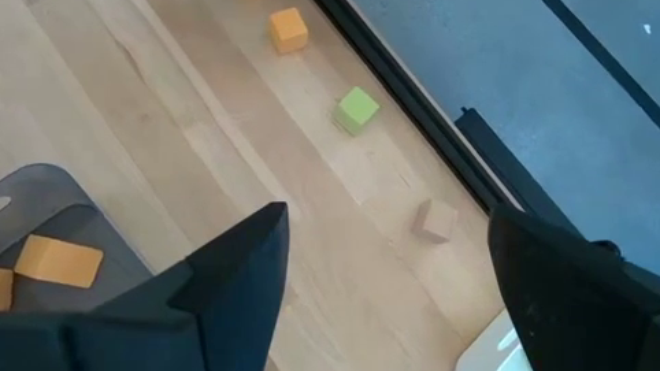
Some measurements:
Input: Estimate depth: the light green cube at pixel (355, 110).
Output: 42.3 centimetres, roughly.
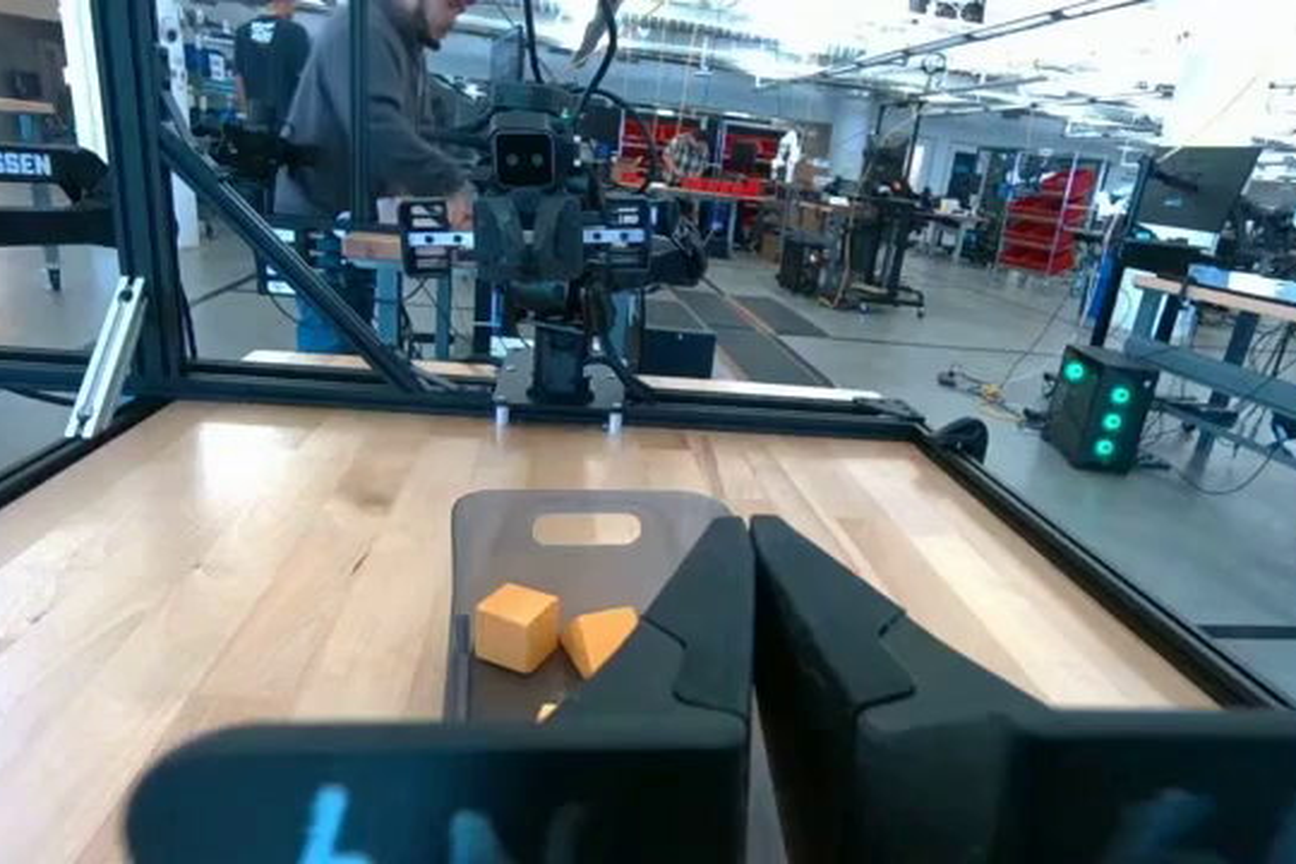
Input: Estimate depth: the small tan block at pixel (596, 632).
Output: 38.8 centimetres, roughly.
